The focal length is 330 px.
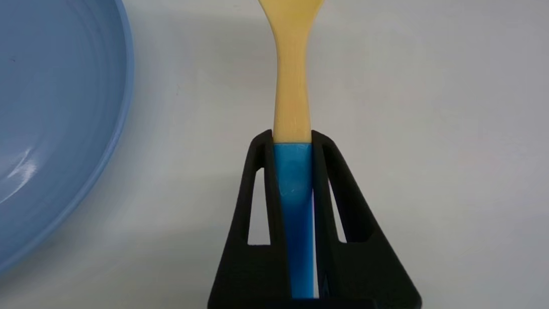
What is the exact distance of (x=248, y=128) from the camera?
18.1cm

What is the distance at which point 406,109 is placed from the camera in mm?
210

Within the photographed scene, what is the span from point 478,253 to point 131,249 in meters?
0.20

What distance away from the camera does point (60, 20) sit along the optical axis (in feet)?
0.54

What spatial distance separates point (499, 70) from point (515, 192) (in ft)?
0.30

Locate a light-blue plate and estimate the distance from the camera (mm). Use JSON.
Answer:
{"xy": [19, 123], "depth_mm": 149}

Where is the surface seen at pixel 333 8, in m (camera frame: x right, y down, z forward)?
(0.039, -0.097, 0.216)

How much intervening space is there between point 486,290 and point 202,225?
0.17 metres

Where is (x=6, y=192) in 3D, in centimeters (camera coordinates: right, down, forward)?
(-11.8, 1.7, 14.0)

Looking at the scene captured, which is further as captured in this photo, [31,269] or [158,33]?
[158,33]

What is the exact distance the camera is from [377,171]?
0.19m

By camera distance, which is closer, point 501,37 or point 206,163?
point 206,163

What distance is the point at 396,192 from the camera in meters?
0.19

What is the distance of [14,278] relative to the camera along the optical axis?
138 mm

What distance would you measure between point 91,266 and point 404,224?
166 millimetres

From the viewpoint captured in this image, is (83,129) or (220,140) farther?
(220,140)

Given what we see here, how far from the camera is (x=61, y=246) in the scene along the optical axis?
0.14m

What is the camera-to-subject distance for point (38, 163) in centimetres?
14.6

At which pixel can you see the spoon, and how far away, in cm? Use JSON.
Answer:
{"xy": [291, 72], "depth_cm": 11.9}
